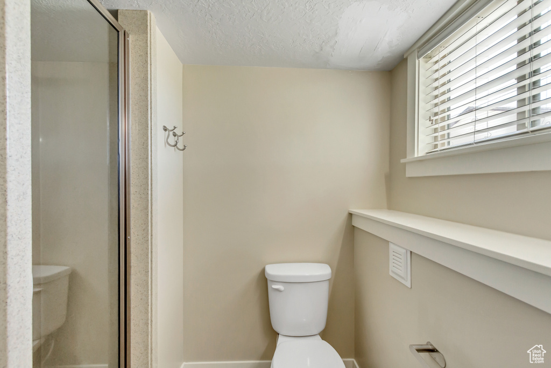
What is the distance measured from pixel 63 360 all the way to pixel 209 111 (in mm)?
1415

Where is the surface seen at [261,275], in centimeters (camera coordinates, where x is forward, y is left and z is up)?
(181, 9, -61)

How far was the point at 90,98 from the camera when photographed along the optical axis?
1021 mm

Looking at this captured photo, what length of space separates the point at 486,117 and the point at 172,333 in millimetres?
1873

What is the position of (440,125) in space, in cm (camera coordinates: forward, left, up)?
(133, -81, 29)

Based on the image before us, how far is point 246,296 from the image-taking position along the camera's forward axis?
71.4 inches

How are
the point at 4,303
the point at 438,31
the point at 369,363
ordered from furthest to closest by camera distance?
the point at 369,363 → the point at 438,31 → the point at 4,303

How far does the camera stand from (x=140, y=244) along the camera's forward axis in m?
1.27

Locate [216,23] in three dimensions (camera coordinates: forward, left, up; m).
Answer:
(1.31, 0.29, 0.78)

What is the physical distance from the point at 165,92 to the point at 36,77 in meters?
0.73

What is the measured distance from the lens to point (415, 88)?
1.54 metres

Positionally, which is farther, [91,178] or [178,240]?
[178,240]

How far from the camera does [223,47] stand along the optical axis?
155 centimetres

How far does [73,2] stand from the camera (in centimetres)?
93

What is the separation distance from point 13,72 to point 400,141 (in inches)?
70.1

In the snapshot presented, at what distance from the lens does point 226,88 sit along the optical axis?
1.81 meters

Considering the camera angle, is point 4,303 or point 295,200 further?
point 295,200

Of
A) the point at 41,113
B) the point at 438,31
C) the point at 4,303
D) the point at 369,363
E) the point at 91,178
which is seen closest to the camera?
the point at 4,303

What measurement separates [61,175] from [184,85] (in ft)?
3.65

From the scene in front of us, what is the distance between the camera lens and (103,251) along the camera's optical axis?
1.11 metres

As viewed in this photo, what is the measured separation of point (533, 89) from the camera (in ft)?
2.81

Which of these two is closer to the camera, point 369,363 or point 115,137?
point 115,137

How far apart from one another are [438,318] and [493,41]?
40.9 inches
